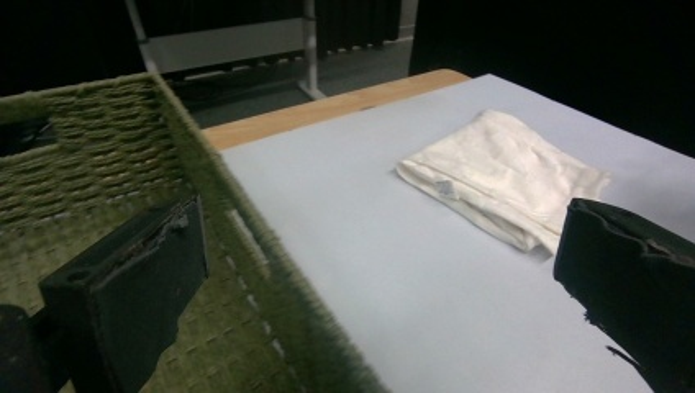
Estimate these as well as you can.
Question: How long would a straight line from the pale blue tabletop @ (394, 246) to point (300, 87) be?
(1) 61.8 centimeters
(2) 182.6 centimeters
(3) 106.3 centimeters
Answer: (2)

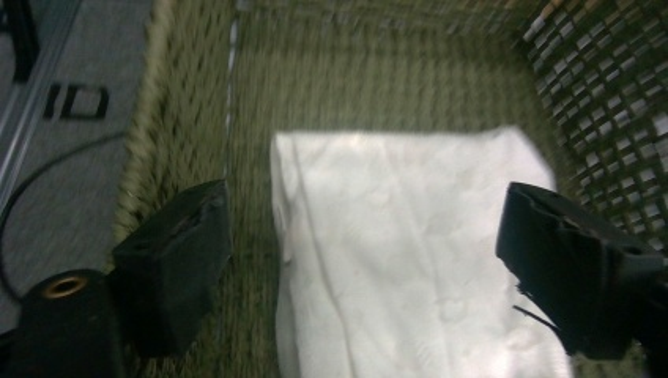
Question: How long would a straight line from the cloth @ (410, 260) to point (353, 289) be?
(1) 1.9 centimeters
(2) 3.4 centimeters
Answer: (2)

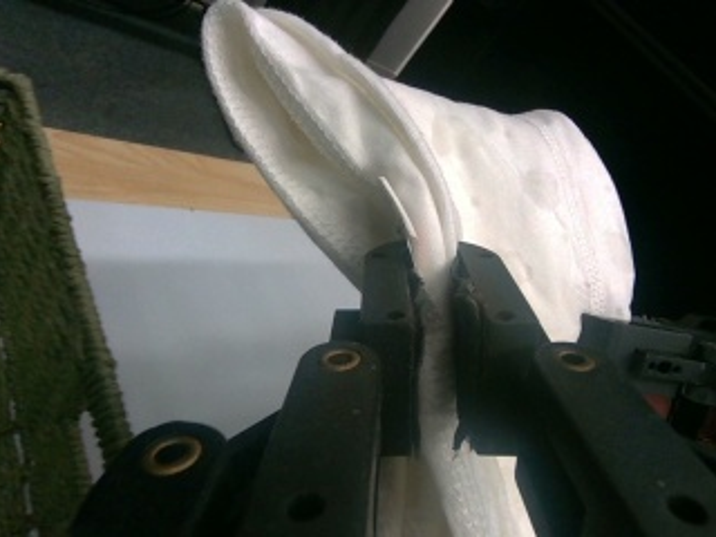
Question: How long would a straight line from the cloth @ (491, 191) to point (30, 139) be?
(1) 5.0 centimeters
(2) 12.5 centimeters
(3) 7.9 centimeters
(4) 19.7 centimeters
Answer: (4)

